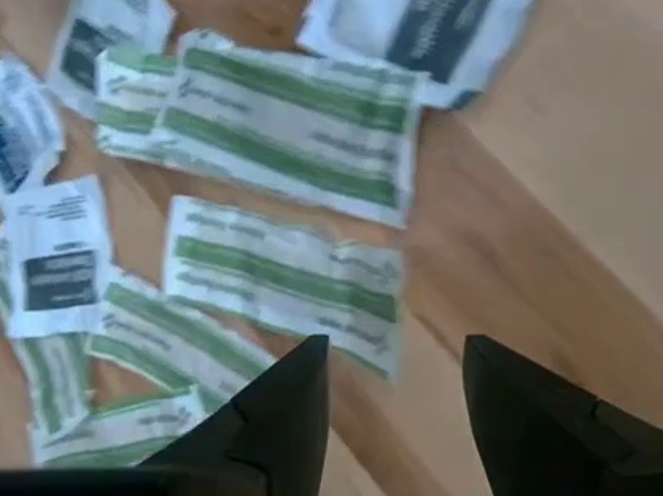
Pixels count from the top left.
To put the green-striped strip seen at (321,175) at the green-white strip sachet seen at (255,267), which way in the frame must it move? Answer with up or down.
down
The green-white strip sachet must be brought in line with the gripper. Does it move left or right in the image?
right
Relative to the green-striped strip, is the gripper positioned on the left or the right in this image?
right
